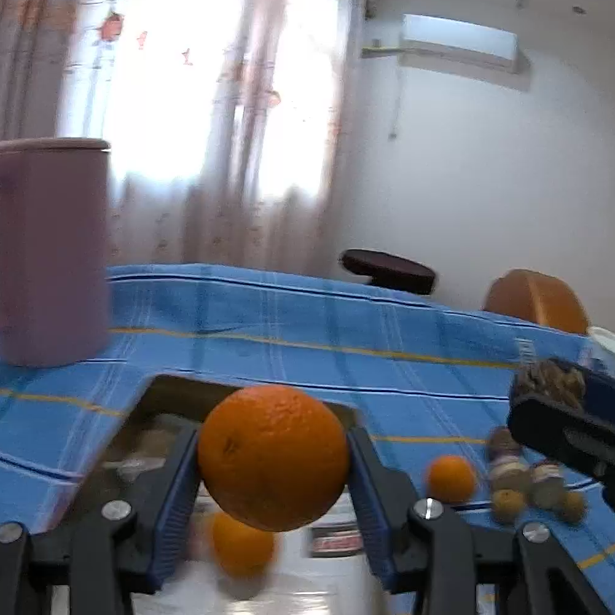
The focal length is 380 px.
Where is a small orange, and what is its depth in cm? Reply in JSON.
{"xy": [271, 445], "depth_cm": 9.7}
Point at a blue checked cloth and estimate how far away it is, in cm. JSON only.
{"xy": [424, 373], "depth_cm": 41.5}
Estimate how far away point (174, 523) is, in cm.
8.0
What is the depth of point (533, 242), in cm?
201.1
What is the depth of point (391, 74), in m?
2.066
